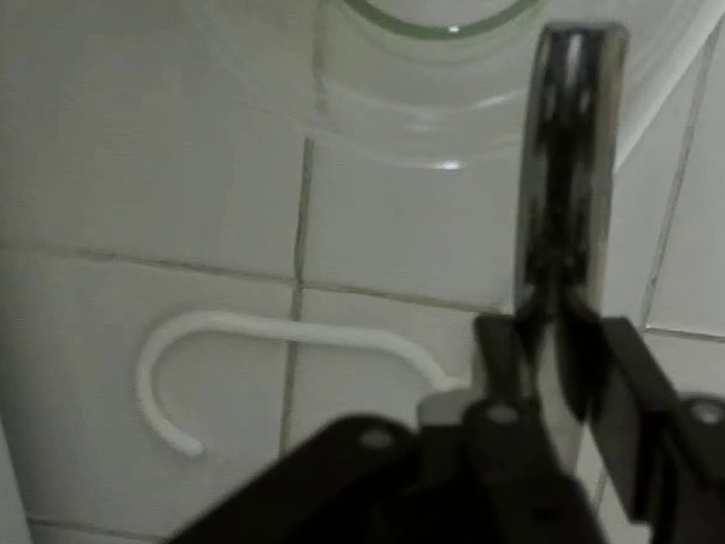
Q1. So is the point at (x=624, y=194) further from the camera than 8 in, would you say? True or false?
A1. True

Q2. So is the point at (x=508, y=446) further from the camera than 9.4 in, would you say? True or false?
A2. False

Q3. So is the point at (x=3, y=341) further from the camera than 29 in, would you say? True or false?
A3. False

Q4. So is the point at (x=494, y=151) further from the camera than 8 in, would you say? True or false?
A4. True

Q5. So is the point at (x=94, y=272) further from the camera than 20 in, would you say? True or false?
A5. False

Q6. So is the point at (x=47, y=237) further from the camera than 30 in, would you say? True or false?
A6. False

